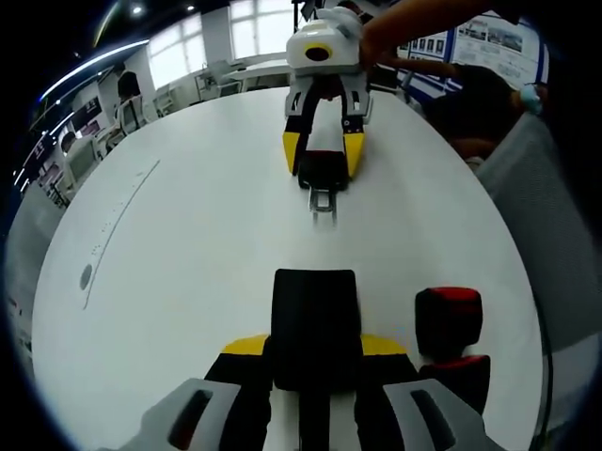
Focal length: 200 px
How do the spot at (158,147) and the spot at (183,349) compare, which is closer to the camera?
Between the spot at (158,147) and the spot at (183,349), the lens is nearest to the spot at (183,349).
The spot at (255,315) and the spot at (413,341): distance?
Straight-line distance, the spot at (255,315) to the spot at (413,341): 118 millimeters.
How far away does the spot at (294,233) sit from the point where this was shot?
The camera is separated from the spot at (294,233) by 174 millimeters.
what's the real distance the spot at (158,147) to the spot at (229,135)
Taking depth into account, the spot at (158,147) and the spot at (229,135) are 211 millimeters apart.
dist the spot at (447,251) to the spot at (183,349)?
The distance from the spot at (447,251) to the spot at (183,349) is 246 millimeters.
